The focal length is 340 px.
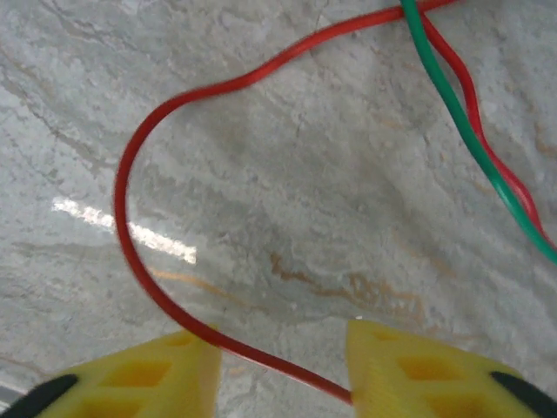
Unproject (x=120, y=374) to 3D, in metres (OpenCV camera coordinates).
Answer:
(-0.033, 0.034, 0.069)

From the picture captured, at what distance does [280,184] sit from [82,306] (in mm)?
80

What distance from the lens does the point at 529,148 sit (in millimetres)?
101

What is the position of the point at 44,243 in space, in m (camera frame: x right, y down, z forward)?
(-0.078, 0.011, 0.111)

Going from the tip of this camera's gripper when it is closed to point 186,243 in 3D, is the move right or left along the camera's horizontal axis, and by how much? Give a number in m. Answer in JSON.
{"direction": "left", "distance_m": 0.031}

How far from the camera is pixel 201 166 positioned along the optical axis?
10.5cm

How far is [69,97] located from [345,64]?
0.083 m

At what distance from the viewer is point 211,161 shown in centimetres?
10.4

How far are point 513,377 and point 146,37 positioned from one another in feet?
0.395

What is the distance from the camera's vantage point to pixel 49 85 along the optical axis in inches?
3.99

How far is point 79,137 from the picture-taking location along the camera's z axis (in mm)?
104

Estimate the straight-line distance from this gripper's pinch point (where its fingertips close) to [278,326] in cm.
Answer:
2.2

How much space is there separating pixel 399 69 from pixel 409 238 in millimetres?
51

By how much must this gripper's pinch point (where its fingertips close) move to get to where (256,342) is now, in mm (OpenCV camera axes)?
(-9, 10, 23)

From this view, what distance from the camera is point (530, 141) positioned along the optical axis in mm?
100

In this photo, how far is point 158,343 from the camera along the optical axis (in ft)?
0.257

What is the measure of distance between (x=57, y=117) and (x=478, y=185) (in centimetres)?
13.1

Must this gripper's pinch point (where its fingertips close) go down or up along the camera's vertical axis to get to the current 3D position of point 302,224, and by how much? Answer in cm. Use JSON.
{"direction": "up", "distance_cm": 3.1}

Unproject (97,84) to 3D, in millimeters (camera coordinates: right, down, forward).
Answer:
(-55, -37, 101)

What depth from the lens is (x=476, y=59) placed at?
3.80 inches

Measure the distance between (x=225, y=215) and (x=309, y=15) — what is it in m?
0.063

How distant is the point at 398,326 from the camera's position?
0.113 meters
